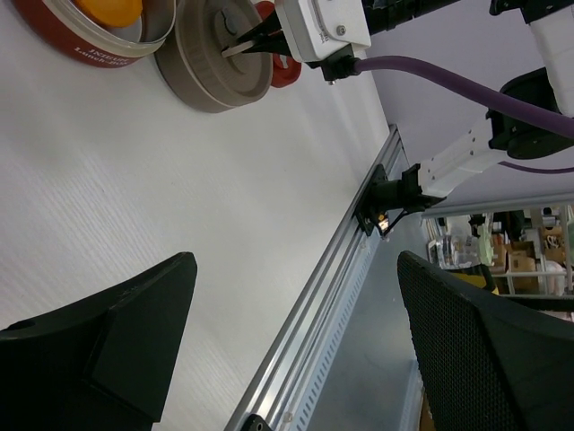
(1) Give the depth of the spot at column 395, row 411 relative to the camera. Answer in metres. No need to be exact.
Solution: Approx. 0.76 meters
(2) Give the depth of the spot at column 255, row 34 relative to the camera. Answer in metres. No need to be exact.
Solution: Approx. 0.32 meters
(3) Give the depth of the spot at column 104, row 300 relative to the camera. Answer in metres. No need to be exact.
Solution: Approx. 0.09 meters
